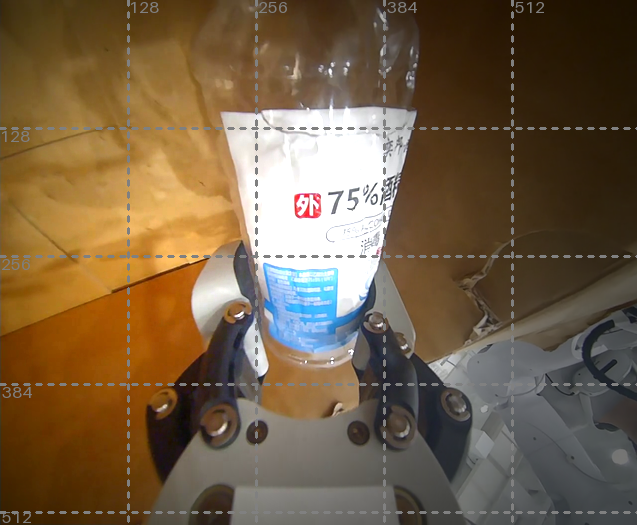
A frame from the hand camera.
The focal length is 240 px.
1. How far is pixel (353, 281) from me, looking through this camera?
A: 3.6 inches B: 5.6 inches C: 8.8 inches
A
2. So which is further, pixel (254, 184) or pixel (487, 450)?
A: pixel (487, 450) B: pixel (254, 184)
A
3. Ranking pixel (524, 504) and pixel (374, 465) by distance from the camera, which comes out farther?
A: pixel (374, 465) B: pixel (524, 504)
B
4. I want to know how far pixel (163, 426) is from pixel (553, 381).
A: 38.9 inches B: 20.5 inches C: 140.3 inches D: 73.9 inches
A
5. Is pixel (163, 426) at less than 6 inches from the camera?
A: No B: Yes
B
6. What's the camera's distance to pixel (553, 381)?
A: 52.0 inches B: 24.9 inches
B
